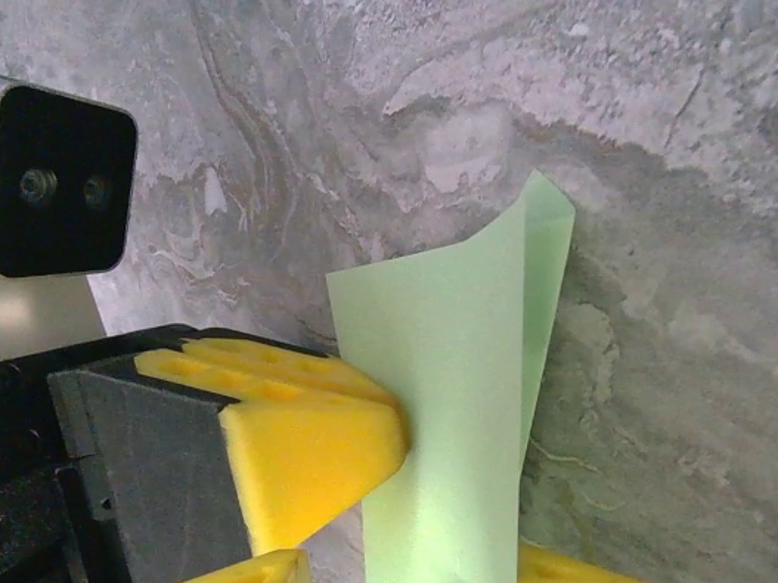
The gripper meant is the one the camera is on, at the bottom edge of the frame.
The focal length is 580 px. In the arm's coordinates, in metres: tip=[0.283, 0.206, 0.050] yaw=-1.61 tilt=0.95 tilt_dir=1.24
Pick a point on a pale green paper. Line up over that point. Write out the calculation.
Pale green paper: pixel (449, 323)
Going straight down, the gripper lands at: (546, 508)
Offset right in the image ≈ -0.020 m
Offset up in the image ≈ 0.035 m
Image right, in the arm's axes = (cos(yaw), sin(yaw)) = (cos(-1.61), sin(-1.61)) = (-0.039, -0.999)
Image up, in the arm's axes = (-sin(yaw), cos(yaw)) = (0.999, -0.039)
Move = offset right × image right + offset up × image up = -0.020 × (-0.039, -0.999) + 0.035 × (0.999, -0.039) = (0.036, 0.019) m
Target = tip + move = (0.283, 0.206) + (0.036, 0.019) = (0.319, 0.225) m
Length of the move = √(0.036² + 0.019²) = 0.041 m
Lined up before moving (within 0.02 m)? 0.041 ≥ 0.02, so no
